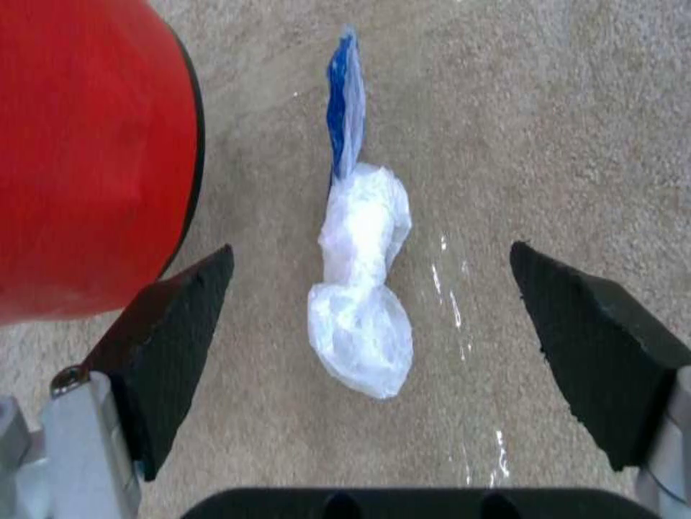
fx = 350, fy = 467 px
Query: what depth is the surface at [248, 198] at
Spell it out.
Result: Thirty-four centimetres
Query: Distance of the surface at [307, 383] from the lens? Spell it out.
Result: Twenty-eight centimetres
Query: i need the depth for the white-and-blue wad at pixel [360, 288]
Spell it out.
Result: Twenty-two centimetres
Query: Of the surface at [511, 440] and the surface at [269, 274], which lies nearer to the camera?
Result: The surface at [511, 440]
Query: Which object, the surface at [551, 405] or the surface at [209, 22], has more distance to the camera?
Result: The surface at [209, 22]
Query: Let me know the depth of the surface at [495, 201]. Spell it out.
Result: Twenty-six centimetres
Query: What's the spatial distance between the surface at [551, 405] and the white-and-blue wad at pixel [360, 288]? Spell it out.
Result: Thirteen centimetres
